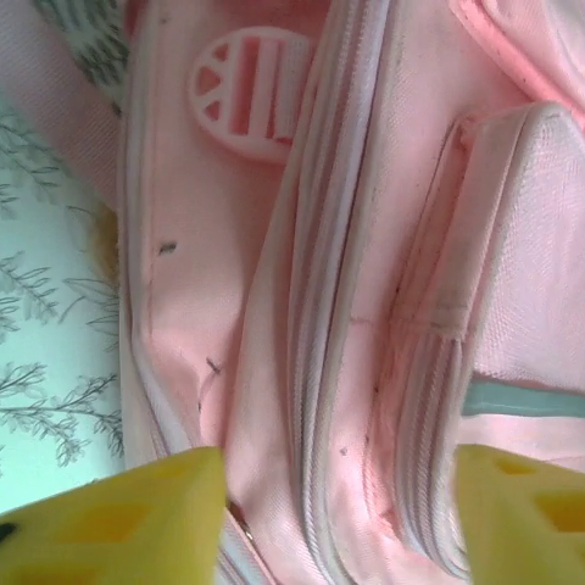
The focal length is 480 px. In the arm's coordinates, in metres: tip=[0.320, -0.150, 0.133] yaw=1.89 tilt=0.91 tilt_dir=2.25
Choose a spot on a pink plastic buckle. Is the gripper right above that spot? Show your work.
Pink plastic buckle: pixel (248, 79)
Where the gripper would land: (190, 402)
Offset right in the picture ≈ 0.015 m
Offset up in the picture ≈ 0.083 m
Picture right, in the arm's axes = (cos(yaw), sin(yaw)) = (cos(1.89), sin(1.89)) = (-0.314, 0.949)
Picture up, in the arm's axes = (-sin(yaw), cos(yaw)) = (-0.949, -0.314)
Move = offset right × picture right + offset up × picture up = 0.015 × (-0.314, 0.949) + 0.083 × (-0.949, -0.314) = (-0.083, -0.012) m
New position = tip + move = (0.320, -0.150) + (-0.083, -0.012) = (0.237, -0.162) m
Distance to move = √((-0.083)² + (-0.012)²) = 0.084 m
Lined up (within 0.02 m)? 0.084 ≥ 0.02, so no
